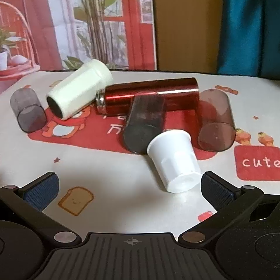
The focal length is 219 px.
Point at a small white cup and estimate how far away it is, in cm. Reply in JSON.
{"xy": [174, 162], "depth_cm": 26.7}
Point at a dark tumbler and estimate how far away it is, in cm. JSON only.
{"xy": [145, 128], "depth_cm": 32.4}
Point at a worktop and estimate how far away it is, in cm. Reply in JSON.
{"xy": [111, 181], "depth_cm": 31.4}
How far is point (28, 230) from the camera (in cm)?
5.6
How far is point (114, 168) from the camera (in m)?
0.335
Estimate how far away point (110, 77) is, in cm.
47.4
